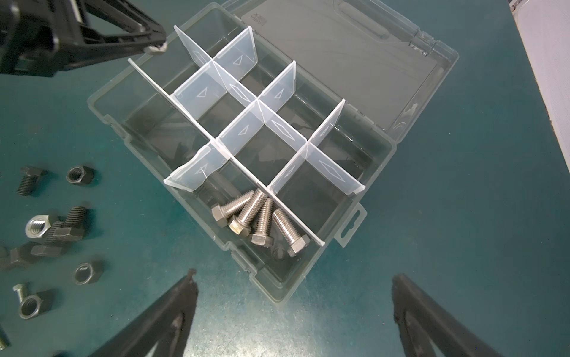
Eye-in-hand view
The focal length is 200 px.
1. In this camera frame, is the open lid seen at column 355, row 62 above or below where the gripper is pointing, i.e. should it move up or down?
Up
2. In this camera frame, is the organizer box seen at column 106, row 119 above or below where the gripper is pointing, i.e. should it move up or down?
Up
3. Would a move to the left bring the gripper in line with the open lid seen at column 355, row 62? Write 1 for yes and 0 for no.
0
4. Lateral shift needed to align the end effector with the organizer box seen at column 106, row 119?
Left 20.6 cm
